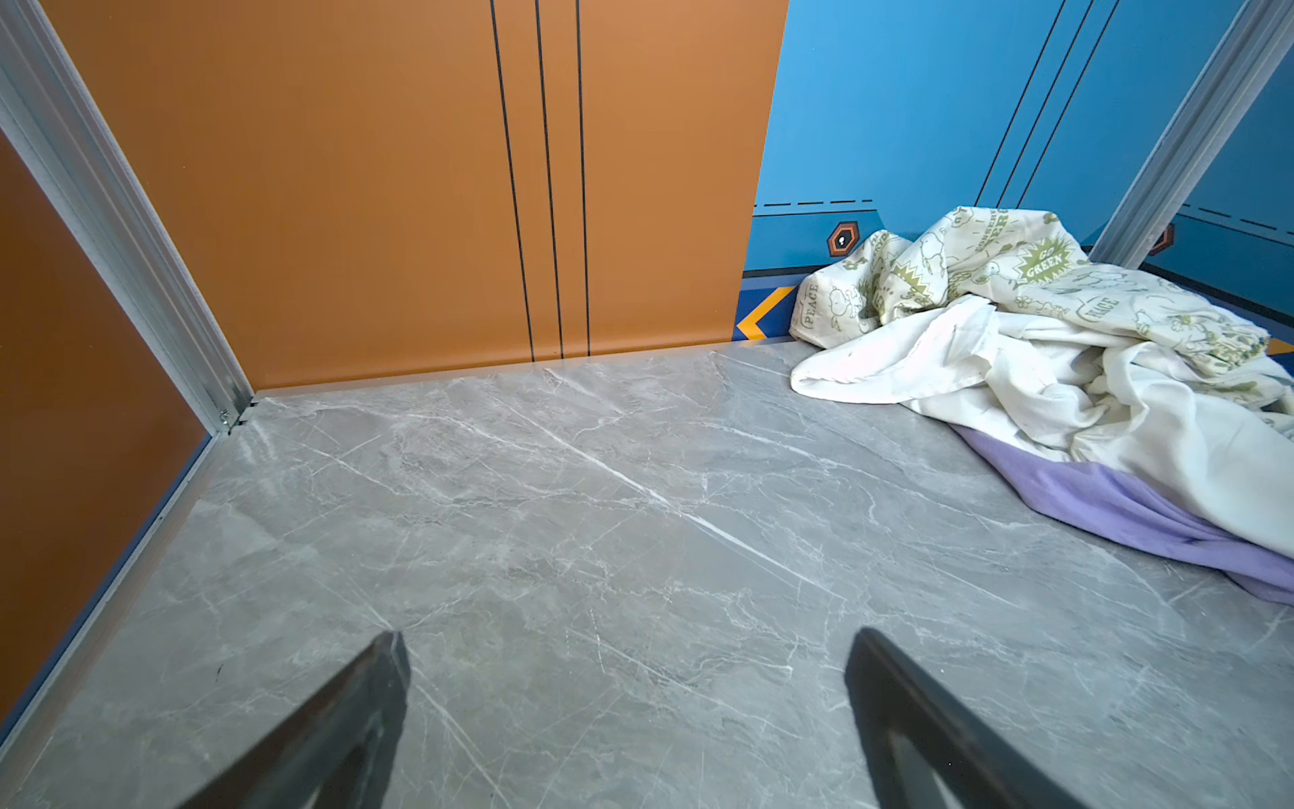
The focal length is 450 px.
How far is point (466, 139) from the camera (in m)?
0.434
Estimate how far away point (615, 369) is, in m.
0.541
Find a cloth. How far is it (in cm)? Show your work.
Position in the image: (1089, 495)
Endpoints: (1113, 541), (1137, 478)
Size in the image = sqrt((1137 - 1113)^2 + (541 - 478)^2) = 67 px
Physical size: about 5.4 cm
Depth = focal length * physical size / size in the image = 450 * 5.4 / 67 = 36.3 cm
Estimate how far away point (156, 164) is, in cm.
39.3
